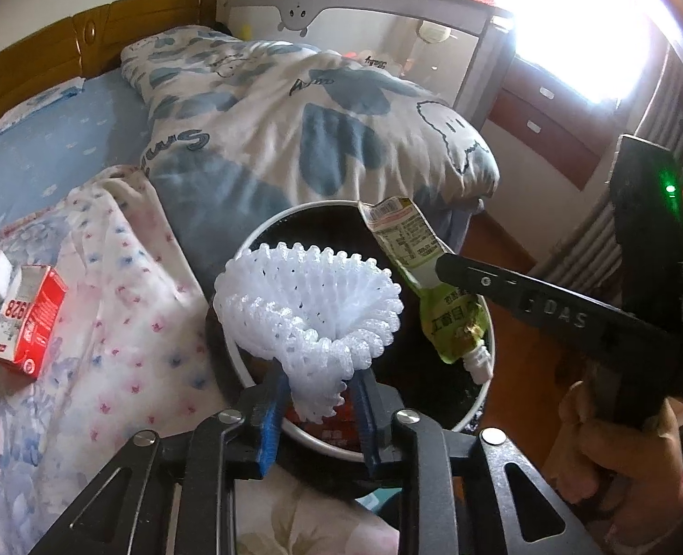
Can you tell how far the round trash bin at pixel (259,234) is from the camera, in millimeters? 194 millimeters
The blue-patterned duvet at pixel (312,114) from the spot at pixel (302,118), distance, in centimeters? 1.9 centimeters
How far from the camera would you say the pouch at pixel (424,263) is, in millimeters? 165 millimeters
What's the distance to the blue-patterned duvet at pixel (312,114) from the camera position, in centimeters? 33.7 centimeters
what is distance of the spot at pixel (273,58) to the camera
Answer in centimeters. 56.0 centimeters
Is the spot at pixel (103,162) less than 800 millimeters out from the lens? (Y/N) Y
